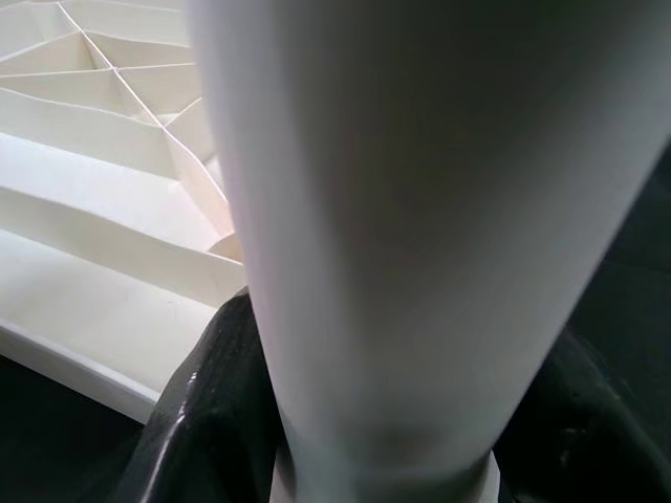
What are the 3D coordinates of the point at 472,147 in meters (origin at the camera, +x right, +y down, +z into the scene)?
(0.014, -0.011, 0.045)

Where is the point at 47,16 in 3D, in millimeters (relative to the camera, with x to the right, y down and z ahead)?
(-229, -184, 338)

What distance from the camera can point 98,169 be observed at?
0.234 metres

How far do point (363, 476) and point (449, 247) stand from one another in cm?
3.4

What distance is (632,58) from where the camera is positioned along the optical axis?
0.133ft

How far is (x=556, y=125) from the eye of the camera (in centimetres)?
4.4

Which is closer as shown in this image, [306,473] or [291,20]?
[291,20]

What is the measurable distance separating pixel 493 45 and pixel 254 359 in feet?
0.161

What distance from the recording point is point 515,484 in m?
0.062

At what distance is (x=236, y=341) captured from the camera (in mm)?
62

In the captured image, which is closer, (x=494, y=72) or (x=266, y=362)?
(x=494, y=72)

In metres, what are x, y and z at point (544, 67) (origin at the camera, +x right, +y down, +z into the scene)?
(0.020, -0.017, 0.041)

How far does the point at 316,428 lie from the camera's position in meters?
0.059

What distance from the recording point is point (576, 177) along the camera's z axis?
0.156 feet

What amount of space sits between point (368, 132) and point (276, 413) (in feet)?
0.143

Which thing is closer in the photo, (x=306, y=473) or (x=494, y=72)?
(x=494, y=72)

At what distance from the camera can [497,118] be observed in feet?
0.142

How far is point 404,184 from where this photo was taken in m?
0.047

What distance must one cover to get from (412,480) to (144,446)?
0.119 feet

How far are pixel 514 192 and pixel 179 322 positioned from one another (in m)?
0.147

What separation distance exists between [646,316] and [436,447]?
0.682 feet
